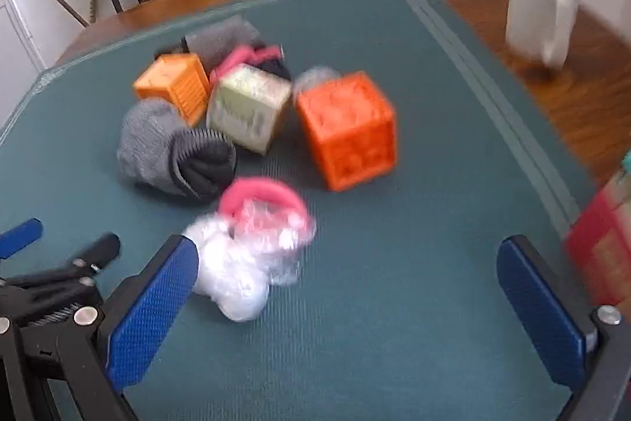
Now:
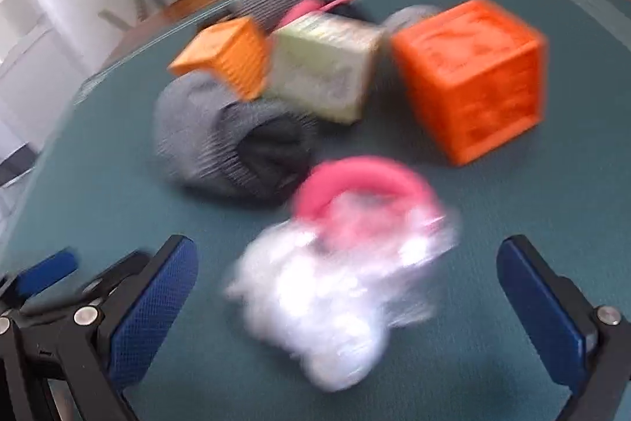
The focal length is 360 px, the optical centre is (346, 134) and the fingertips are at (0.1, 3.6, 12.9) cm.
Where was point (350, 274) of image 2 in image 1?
[249, 249]
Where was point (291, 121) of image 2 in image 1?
[222, 147]
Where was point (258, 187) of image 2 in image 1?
[194, 192]
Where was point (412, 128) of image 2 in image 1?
[307, 159]
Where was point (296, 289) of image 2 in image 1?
[216, 256]
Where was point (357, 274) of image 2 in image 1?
[253, 250]
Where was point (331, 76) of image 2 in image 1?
[252, 120]
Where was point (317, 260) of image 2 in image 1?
[230, 239]
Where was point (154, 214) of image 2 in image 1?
[112, 201]
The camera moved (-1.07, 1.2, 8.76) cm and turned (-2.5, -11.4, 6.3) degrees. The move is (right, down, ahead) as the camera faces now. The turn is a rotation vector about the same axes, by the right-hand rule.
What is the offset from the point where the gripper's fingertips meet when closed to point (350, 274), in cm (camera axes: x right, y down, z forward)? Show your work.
Match in image 1: (249, 249)
Lens distortion: too large to triangulate
Depth by eye ≈ 13.2 cm
Right of the camera ≈ 0.2 cm
Down from the camera ≈ 5.4 cm
Offset = (right, down, depth) − fingertips = (0.2, 5.4, 13.2) − (0.1, 3.6, 12.9) = (0.1, 1.8, 0.3) cm
If I closed now, would that point be between the fingertips? maybe
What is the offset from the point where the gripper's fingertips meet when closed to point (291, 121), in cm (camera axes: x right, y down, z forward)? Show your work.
Match in image 1: (222, 147)
Lens distortion: too large to triangulate
Depth by eye ≈ 19.7 cm
Right of the camera = (x − centre x) × depth / focal length = (291 − 346) × 19.7 / 360 = -3.0 cm
Down from the camera = (y − centre y) × depth / focal length = (121 − 134) × 19.7 / 360 = -0.7 cm
Offset = (right, down, depth) − fingertips = (-3.0, -0.7, 19.7) − (0.1, 3.6, 12.9) = (-3.1, -4.3, 6.8) cm
If I closed now, would that point be between the fingertips? no
